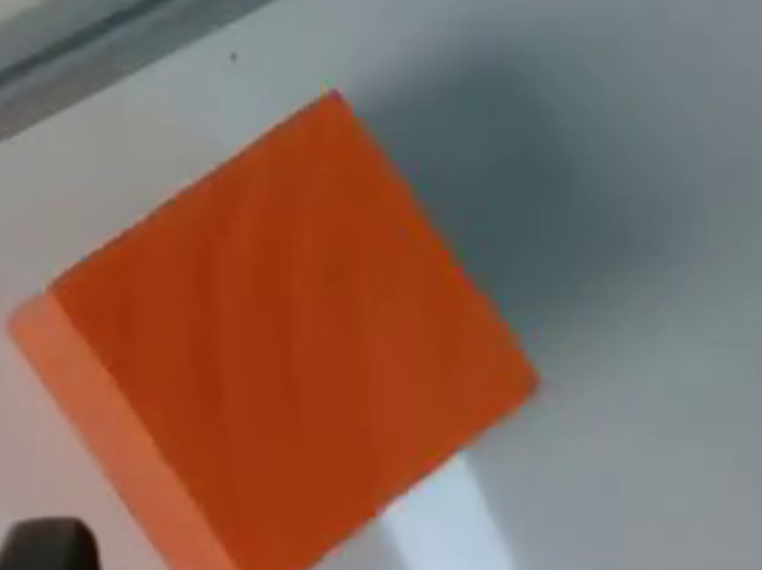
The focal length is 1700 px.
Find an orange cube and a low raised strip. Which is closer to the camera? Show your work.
Orange cube: at (273, 348), depth ≈ 22.2 cm
Low raised strip: at (118, 18), depth ≈ 28.3 cm
Compare the depths: 22.2 < 28.3
Closer to the camera: orange cube
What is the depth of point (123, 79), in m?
0.281
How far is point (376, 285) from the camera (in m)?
0.227
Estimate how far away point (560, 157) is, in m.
0.296
